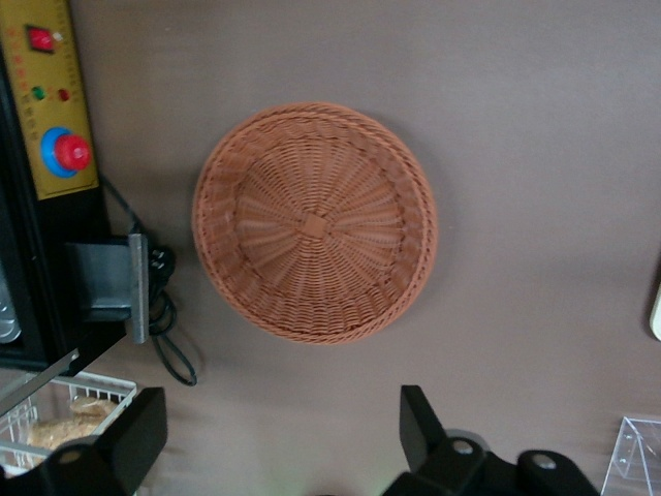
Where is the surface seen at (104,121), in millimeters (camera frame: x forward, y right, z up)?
(523, -301, 173)

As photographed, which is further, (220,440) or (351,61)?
(220,440)

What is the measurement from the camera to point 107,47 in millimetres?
493

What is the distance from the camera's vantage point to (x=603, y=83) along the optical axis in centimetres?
42.5

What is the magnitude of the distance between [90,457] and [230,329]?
502mm

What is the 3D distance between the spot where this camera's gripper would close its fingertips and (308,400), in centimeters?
48.6

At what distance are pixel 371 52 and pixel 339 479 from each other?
0.636 m

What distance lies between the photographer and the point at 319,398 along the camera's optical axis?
24.08 inches

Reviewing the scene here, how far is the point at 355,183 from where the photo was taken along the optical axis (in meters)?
0.484

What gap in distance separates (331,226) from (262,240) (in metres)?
0.094

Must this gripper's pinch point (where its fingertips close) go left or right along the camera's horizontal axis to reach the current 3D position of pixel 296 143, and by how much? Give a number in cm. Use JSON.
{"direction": "left", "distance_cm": 3.1}

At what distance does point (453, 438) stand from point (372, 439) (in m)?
0.569

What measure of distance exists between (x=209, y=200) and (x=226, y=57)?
0.172 meters

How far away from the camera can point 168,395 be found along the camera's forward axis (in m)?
0.657

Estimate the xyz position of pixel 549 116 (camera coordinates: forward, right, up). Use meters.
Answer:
(0.442, 0.241, 0.152)

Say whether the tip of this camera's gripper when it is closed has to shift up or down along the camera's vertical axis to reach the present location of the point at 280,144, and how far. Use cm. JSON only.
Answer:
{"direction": "up", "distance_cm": 18.3}

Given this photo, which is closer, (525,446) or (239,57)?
(239,57)

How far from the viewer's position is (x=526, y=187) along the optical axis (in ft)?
1.540

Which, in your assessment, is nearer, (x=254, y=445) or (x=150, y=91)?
(x=150, y=91)

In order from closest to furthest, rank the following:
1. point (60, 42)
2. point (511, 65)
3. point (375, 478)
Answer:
point (511, 65), point (60, 42), point (375, 478)

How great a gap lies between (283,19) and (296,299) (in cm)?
34.1

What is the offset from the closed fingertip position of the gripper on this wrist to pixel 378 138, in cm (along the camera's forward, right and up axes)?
(25.9, 6.0, 17.3)

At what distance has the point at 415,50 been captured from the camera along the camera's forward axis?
0.442 m

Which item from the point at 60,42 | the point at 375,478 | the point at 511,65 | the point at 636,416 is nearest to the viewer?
the point at 511,65

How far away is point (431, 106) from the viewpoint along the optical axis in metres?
0.457

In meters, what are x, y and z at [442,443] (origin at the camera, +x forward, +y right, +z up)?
(0.106, 0.029, -0.050)

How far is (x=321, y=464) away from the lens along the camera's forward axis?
652 mm
